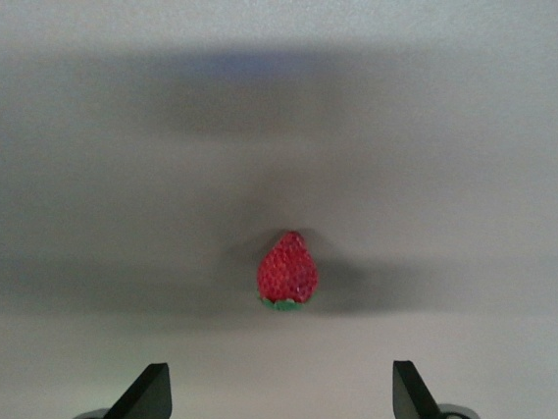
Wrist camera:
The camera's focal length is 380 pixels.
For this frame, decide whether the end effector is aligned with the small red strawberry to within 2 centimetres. No.
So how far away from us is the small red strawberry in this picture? About 17 centimetres from the camera.
